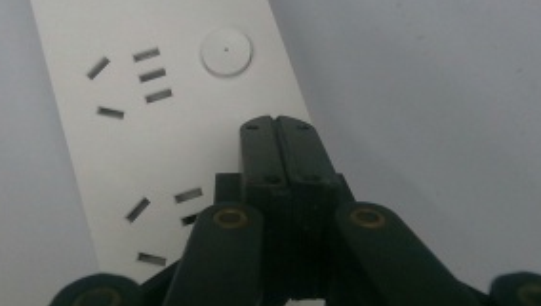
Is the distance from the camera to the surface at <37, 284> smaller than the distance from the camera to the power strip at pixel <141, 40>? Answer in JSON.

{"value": false}

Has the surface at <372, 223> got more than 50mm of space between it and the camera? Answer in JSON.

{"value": true}

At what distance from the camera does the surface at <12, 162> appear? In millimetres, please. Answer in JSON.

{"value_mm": 136}

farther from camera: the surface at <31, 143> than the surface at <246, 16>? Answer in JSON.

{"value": true}

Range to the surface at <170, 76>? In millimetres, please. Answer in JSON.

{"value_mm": 113}

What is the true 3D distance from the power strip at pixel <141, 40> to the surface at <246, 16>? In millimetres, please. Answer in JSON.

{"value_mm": 31}

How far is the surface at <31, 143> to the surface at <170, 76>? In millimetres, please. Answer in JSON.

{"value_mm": 64}

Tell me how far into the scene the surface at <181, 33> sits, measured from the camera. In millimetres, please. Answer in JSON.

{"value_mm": 114}

